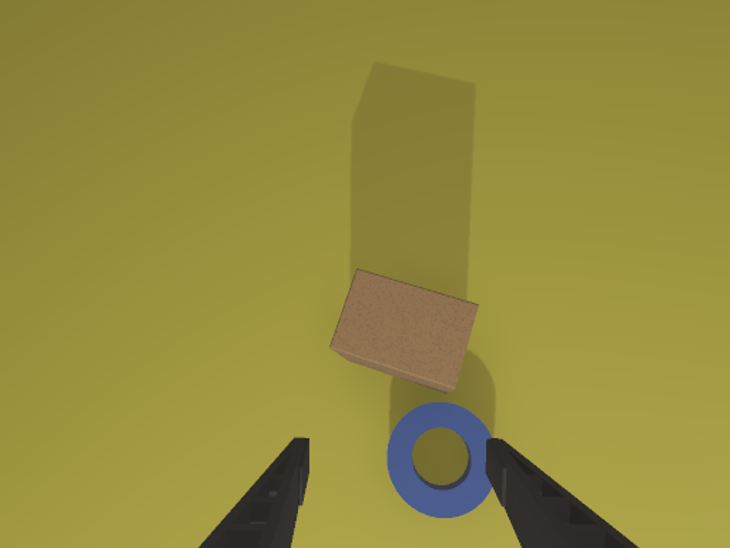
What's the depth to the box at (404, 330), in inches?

9.4 in.

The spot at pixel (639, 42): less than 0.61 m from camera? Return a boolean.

True

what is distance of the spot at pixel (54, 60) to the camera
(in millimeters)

394 mm.

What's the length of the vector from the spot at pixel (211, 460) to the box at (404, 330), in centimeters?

15.5 cm.

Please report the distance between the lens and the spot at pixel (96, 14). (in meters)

0.402 m.

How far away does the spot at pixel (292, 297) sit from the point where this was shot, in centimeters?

32.5 cm.

